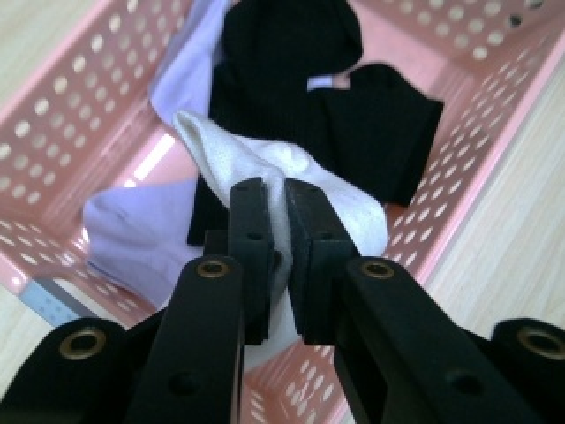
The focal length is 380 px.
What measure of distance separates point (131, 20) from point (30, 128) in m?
0.083

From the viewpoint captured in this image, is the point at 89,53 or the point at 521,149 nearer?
the point at 89,53

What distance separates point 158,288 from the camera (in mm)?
235

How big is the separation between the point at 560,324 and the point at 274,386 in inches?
7.88

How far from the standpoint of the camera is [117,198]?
0.795ft

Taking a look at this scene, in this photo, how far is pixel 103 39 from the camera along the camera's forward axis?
200 mm

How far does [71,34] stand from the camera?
183 millimetres

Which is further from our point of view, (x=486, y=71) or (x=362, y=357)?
(x=486, y=71)

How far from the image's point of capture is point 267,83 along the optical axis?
9.63 inches

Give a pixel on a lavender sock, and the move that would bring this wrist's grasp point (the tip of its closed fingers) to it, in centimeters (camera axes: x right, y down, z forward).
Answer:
[138, 239], offset (-9.3, 1.6, 12.9)

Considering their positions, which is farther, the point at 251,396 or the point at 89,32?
the point at 251,396

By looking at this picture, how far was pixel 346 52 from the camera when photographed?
27.6 centimetres

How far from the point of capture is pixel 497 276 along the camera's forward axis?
0.275 m

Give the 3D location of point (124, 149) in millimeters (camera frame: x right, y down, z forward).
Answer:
(-109, -43, 253)

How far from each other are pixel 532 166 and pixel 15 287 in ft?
1.092

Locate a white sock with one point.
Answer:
[253, 163]

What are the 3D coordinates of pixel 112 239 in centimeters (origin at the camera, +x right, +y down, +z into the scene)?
(-11.0, 1.8, 23.7)

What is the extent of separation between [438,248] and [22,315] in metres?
0.249

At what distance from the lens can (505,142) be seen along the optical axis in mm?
197
